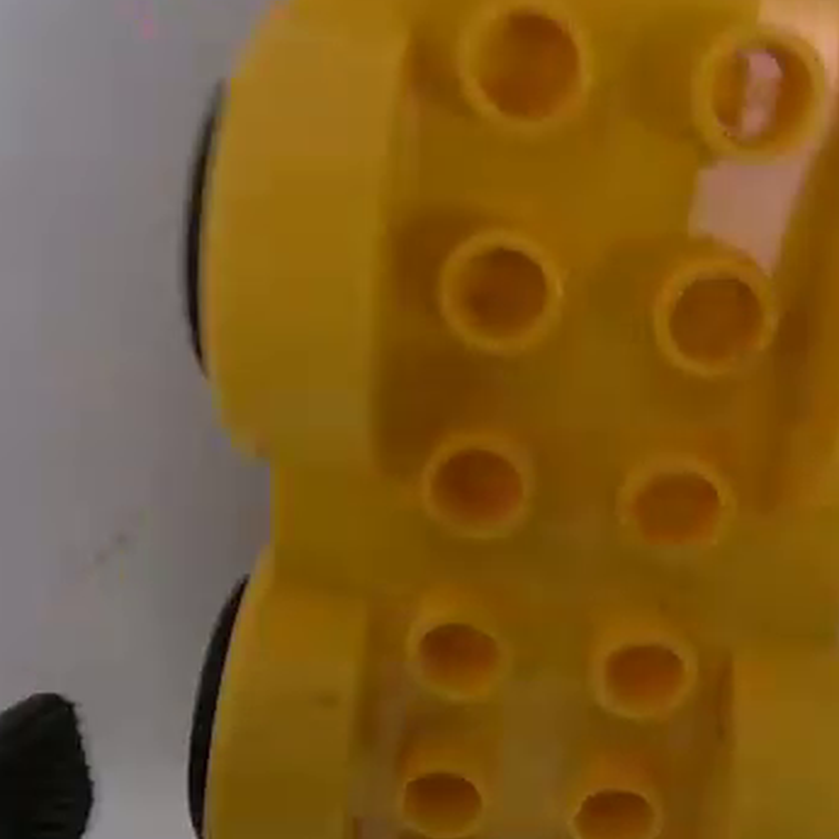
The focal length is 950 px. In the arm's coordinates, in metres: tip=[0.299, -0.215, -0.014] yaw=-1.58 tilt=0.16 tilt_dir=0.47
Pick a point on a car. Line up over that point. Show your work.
Car: pixel (565, 548)
Where the gripper would land: (529, 742)
Gap right in the image ~ 0.004 m
Gap up in the image ~ 0.026 m
Image right, in the arm's axes = (cos(yaw), sin(yaw)) = (cos(-1.58), sin(-1.58)) = (-0.009, -1.000)
Image up, in the arm's axes = (-sin(yaw), cos(yaw)) = (1.000, -0.009)
Move = gap right * image right + gap up * image up = 0.004 * (-0.009, -1.000) + 0.026 * (1.000, -0.009) = (0.026, -0.004) m
New position = tip + move = (0.299, -0.215) + (0.026, -0.004) = (0.325, -0.219) m
Length of the move = sqrt(0.026**2 + (-0.004)**2) = 0.026 m
Already lined up (within 0.02 m)? 0.026 >= 0.02, so no
